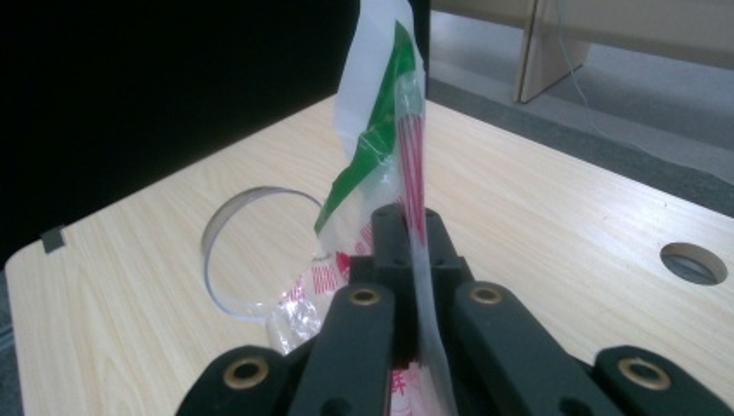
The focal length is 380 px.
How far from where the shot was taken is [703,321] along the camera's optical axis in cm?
30.0

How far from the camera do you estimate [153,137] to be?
849 mm

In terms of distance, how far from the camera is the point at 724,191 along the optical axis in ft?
3.740

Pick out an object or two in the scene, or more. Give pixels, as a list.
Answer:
- film [381, 130]

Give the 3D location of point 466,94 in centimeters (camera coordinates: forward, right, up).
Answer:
(173.7, 46.4, 52.3)

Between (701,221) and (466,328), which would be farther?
(701,221)

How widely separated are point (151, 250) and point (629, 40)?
1.503 metres

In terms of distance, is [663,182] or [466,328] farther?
[663,182]

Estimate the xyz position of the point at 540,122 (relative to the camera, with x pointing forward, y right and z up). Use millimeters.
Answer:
(1505, 702, 343)

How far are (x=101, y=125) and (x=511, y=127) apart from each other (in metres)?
1.357

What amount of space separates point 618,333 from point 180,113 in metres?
0.899

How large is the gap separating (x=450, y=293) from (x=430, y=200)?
1.200 feet

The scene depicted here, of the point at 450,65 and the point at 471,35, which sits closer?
the point at 450,65

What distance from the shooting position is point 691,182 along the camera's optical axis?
1181 millimetres

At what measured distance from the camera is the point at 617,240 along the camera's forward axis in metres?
0.366

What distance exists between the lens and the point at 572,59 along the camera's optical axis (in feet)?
5.479

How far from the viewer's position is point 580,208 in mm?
401

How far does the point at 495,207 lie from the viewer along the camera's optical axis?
0.418m
